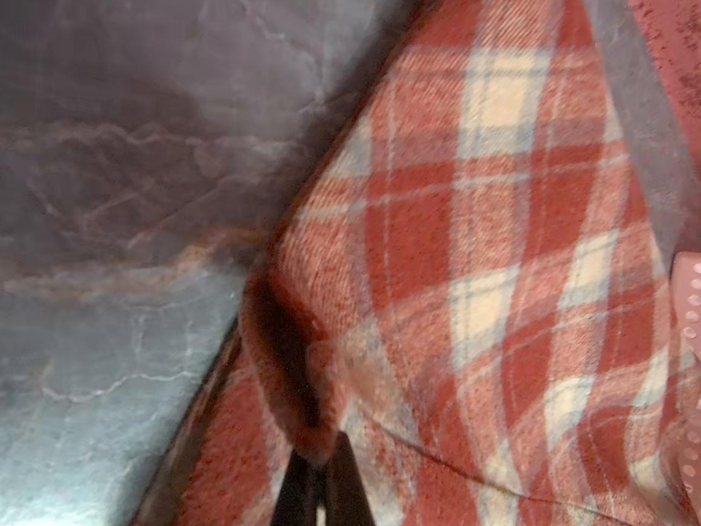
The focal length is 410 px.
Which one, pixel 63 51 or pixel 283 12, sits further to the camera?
pixel 283 12

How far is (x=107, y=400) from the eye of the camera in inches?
4.58

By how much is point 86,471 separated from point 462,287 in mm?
152

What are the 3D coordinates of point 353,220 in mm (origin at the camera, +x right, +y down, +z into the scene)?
(1, -15, 147)

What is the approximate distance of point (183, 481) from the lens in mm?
131

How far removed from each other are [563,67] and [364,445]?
0.588ft

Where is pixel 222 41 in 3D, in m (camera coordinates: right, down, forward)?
(-0.040, -0.065, 0.119)

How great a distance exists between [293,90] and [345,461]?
0.11 meters

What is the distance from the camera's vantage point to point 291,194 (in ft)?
0.47

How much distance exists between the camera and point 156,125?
0.366ft

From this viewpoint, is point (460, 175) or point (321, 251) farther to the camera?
point (460, 175)

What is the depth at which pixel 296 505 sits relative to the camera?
0.245 ft

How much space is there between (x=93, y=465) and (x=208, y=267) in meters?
0.06

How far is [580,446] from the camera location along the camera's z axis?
0.970 ft

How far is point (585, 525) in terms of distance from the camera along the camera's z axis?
29.2 cm

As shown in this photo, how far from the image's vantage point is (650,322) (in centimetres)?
29.4

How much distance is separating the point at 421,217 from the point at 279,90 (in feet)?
0.24

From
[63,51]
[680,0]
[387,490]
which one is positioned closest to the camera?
[63,51]

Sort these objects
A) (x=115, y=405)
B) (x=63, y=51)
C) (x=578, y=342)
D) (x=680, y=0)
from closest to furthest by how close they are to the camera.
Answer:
(x=63, y=51) → (x=115, y=405) → (x=578, y=342) → (x=680, y=0)

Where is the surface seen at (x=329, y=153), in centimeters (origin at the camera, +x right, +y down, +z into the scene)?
(-0.8, -3.8, 14.8)

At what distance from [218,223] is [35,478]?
81 mm

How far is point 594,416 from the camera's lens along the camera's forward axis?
0.30 metres

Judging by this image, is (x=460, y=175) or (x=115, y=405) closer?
(x=115, y=405)
